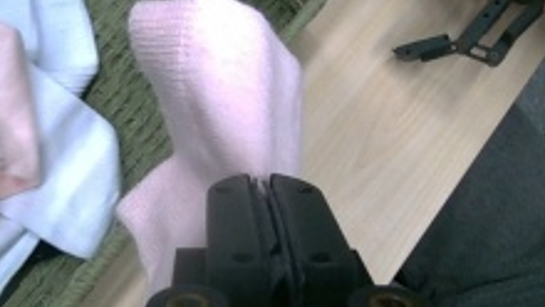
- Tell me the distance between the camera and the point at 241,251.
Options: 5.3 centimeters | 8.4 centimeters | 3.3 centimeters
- 8.4 centimeters
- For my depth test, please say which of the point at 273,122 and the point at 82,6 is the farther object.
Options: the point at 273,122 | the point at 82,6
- the point at 82,6
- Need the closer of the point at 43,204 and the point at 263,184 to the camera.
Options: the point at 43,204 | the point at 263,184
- the point at 263,184
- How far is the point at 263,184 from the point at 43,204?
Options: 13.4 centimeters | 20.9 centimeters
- 20.9 centimeters
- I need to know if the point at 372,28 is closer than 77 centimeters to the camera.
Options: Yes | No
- Yes
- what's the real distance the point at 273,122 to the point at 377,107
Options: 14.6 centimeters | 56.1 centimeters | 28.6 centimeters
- 28.6 centimeters
